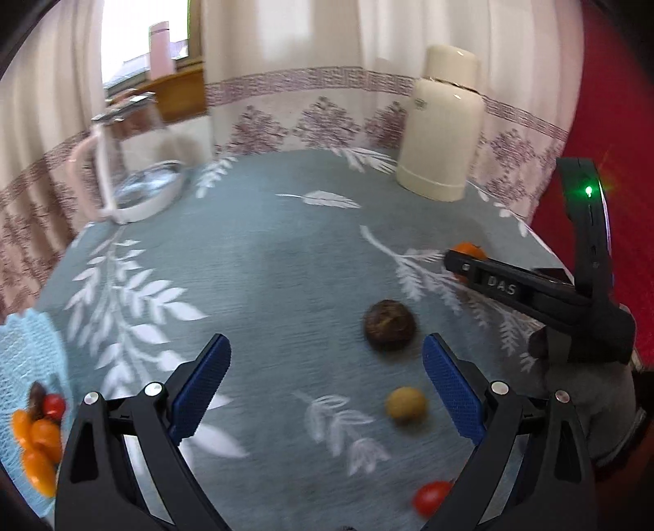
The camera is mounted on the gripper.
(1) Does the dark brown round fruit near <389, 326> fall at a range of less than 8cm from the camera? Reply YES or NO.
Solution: NO
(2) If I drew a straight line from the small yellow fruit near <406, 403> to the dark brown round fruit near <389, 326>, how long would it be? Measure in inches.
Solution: 2.3in
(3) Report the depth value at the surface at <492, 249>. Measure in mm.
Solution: 268mm
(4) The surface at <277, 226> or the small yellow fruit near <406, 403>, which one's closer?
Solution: the small yellow fruit near <406, 403>
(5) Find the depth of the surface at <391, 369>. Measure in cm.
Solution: 16.9cm
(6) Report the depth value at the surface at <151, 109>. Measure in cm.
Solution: 25.1cm
